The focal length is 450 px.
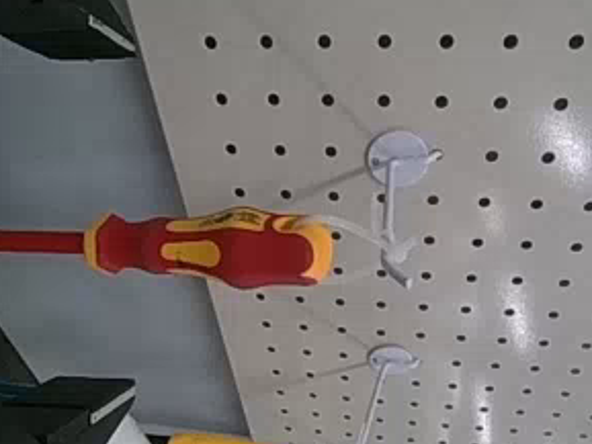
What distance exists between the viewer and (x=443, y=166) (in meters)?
0.236

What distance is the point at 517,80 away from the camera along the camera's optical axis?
0.202m

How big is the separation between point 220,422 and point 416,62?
44.7 centimetres

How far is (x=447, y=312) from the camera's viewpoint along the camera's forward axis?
29.6 centimetres

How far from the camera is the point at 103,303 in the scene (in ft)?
1.390

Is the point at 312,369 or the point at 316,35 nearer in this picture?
the point at 316,35

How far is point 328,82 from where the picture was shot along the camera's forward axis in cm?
22.6

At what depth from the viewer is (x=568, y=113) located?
8.06 inches

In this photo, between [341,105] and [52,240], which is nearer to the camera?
[52,240]

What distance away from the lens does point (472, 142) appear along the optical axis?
0.225 metres

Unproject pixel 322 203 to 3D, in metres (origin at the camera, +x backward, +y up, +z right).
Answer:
(-0.268, 0.011, 0.017)

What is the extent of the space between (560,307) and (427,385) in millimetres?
126

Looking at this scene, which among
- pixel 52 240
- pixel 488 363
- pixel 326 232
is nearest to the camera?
pixel 326 232

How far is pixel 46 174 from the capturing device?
0.346 meters

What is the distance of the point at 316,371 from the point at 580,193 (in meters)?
0.240

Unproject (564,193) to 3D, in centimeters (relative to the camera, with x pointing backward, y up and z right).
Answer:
(-22.8, 1.6, 14.7)

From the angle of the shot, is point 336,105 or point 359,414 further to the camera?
point 359,414

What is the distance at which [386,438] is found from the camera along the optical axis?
1.322 ft

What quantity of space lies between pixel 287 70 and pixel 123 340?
1.100 ft

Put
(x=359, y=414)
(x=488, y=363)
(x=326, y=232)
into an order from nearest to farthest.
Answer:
1. (x=326, y=232)
2. (x=488, y=363)
3. (x=359, y=414)

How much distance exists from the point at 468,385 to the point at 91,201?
32.3cm

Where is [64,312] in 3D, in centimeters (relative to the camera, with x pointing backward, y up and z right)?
(-44.4, -8.5, -21.5)

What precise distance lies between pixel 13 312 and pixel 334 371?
32.2 centimetres
